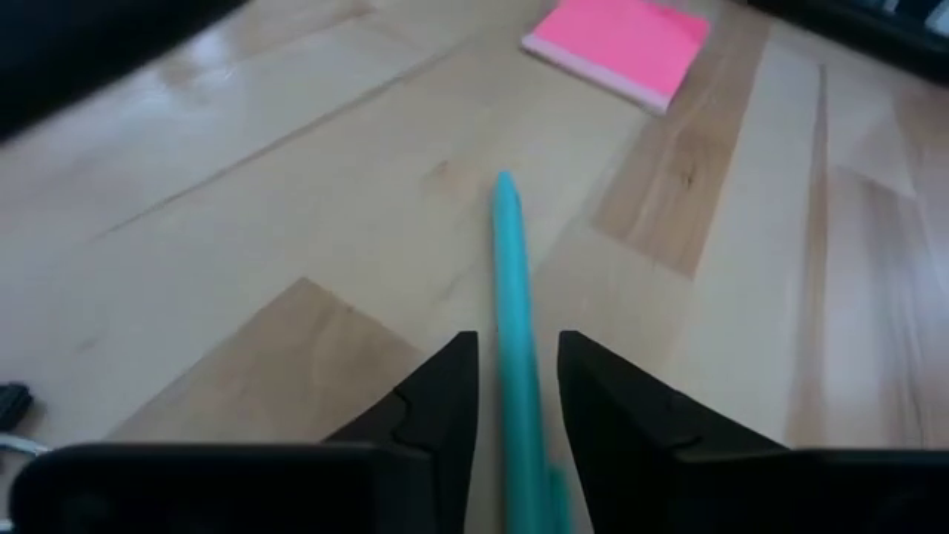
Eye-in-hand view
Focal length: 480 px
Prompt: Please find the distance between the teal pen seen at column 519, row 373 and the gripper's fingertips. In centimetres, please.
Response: 0.6

